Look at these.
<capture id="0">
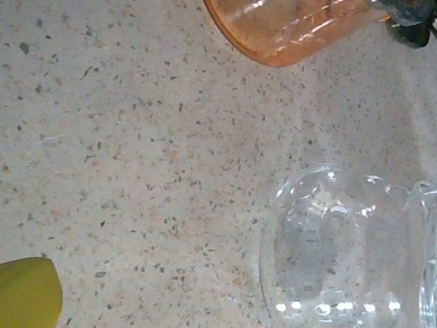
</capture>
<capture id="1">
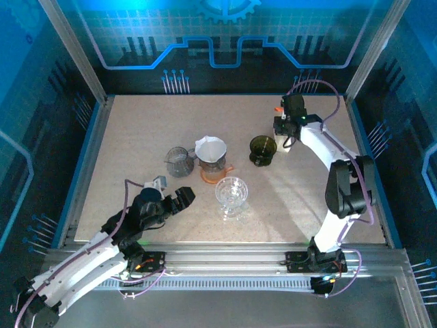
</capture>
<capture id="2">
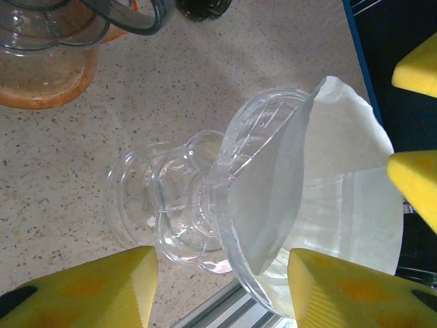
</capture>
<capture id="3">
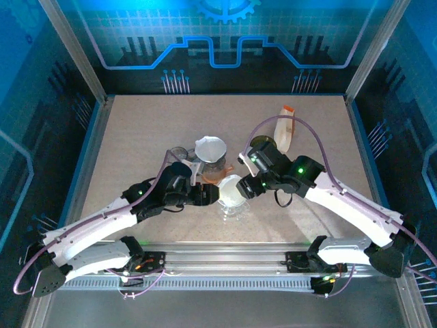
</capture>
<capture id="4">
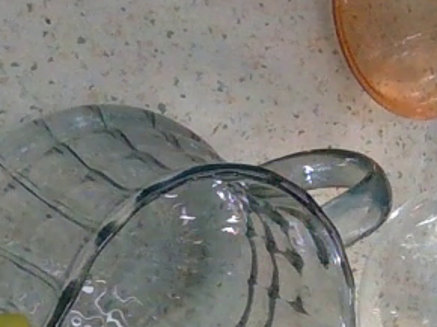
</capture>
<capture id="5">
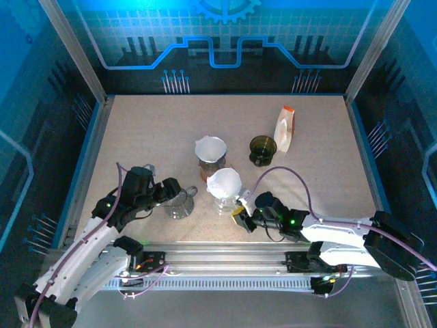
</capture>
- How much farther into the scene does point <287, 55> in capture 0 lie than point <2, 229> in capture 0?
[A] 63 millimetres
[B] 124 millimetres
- [A] 63 millimetres
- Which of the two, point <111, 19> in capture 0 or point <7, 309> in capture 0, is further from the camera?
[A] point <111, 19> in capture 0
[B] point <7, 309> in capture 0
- [A] point <111, 19> in capture 0
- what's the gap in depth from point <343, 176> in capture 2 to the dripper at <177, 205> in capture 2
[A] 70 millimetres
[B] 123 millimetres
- [B] 123 millimetres
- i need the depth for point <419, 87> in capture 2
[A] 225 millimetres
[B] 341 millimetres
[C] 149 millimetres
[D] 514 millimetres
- [C] 149 millimetres
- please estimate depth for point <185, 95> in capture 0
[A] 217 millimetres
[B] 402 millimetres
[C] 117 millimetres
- [A] 217 millimetres
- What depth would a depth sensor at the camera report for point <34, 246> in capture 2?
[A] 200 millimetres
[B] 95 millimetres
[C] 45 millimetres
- [A] 200 millimetres
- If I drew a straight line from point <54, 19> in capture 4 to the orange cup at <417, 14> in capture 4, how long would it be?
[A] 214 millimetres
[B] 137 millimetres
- [B] 137 millimetres
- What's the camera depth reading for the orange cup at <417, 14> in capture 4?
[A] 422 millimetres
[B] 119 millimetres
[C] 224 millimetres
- [C] 224 millimetres
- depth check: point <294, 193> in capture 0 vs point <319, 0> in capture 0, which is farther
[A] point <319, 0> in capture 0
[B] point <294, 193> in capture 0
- [B] point <294, 193> in capture 0
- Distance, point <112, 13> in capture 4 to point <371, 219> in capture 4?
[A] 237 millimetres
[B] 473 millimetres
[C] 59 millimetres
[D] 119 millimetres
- [D] 119 millimetres
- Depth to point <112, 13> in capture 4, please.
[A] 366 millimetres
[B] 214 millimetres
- [B] 214 millimetres
